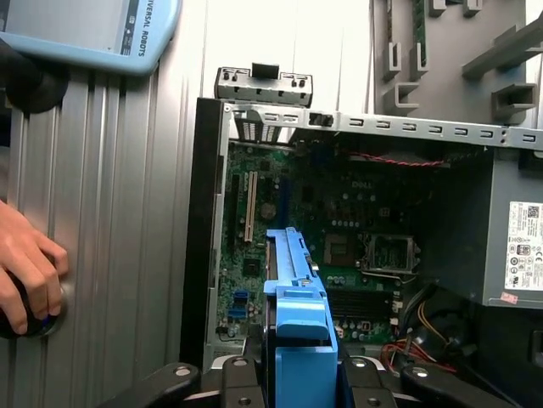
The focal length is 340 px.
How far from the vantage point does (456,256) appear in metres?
0.337

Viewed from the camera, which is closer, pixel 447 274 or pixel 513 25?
pixel 447 274

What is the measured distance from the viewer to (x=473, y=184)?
0.318m

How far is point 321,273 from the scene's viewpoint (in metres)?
0.428

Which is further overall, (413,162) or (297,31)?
(297,31)

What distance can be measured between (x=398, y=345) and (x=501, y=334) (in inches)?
4.78

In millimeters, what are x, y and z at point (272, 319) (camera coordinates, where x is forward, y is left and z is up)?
(122, 0, -40)

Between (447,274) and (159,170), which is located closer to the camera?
(447,274)

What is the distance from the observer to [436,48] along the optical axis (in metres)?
0.440

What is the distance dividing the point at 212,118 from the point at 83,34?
0.261m

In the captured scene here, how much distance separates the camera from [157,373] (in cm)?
10.0

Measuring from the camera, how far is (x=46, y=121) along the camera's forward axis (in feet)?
1.397

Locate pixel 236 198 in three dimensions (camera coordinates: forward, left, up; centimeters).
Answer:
(41.8, 4.4, 1.3)

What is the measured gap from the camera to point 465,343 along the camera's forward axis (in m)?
0.439

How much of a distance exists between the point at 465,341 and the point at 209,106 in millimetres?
436

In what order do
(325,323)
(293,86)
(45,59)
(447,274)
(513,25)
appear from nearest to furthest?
(325,323) < (293,86) < (447,274) < (45,59) < (513,25)

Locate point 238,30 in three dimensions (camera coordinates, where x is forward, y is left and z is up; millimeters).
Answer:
(434, 42, 232)

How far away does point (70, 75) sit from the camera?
424 mm

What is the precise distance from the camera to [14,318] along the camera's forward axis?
0.358 metres

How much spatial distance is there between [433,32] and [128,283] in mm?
519

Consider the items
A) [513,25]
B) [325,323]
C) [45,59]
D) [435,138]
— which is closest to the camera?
[325,323]

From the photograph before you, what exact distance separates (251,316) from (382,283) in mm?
172

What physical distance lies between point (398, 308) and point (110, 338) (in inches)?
14.68
